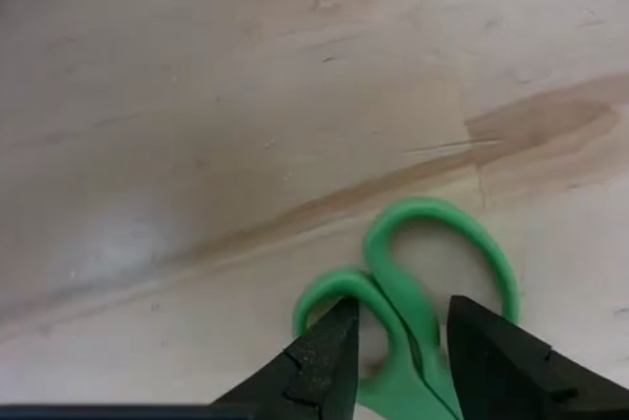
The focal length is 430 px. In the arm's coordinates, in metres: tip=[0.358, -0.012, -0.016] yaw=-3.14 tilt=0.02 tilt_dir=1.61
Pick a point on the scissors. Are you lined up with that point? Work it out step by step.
Scissors: pixel (407, 393)
Spot straight below the gripper: (402, 313)
Error right in the picture ≈ 0.002 m
Error up in the picture ≈ -0.024 m
Picture right, in the arm's axes = (cos(yaw), sin(yaw)) = (cos(-3.14), sin(-3.14)) = (-1.000, -0.002)
Picture up, in the arm's axes = (-sin(yaw), cos(yaw)) = (0.002, -1.000)
Move = error right * picture right + error up * picture up = 0.002 * (-1.000, -0.002) + (-0.024) * (0.002, -1.000) = (-0.002, 0.024) m
Target = tip + move = (0.358, -0.012) + (-0.002, 0.024) = (0.356, 0.012) m
Length of the move = sqrt((-0.002)^2 + 0.024^2) = 0.024 m
Lined up (within 0.02 m)? 0.024 >= 0.02, so no
